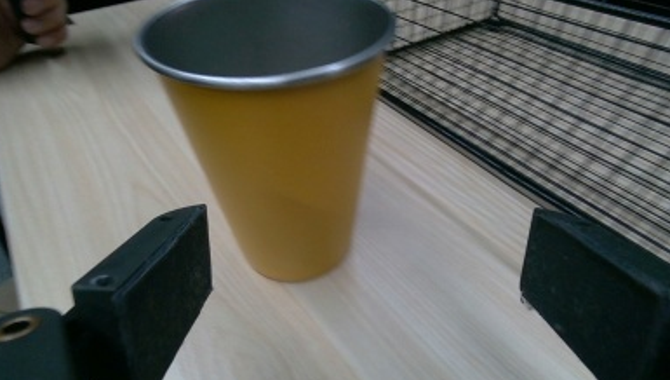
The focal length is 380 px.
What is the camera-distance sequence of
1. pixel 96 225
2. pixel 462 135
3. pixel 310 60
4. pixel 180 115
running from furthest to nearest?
1. pixel 462 135
2. pixel 96 225
3. pixel 310 60
4. pixel 180 115

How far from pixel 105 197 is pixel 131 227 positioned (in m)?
0.034

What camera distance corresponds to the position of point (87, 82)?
0.330 metres

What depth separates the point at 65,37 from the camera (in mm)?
361

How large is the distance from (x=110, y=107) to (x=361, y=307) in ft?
0.852

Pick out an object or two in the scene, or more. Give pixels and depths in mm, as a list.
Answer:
- yellow cup (277, 161): 119 mm

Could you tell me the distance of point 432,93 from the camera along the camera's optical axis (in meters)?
0.308

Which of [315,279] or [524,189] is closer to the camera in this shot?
[315,279]

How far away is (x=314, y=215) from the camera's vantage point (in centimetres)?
14.7

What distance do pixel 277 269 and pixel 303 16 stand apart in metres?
0.111

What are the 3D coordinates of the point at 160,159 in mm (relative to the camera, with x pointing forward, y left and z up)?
(253, 117, 21)

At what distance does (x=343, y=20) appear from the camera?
150 mm

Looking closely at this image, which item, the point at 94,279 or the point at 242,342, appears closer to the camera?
the point at 94,279

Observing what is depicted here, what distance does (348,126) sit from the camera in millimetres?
122

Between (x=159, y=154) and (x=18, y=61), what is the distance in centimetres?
23.4

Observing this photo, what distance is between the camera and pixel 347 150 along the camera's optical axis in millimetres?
131

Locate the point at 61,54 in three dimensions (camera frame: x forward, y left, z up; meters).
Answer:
(0.370, 0.272, 0.134)

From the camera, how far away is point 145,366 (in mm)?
65
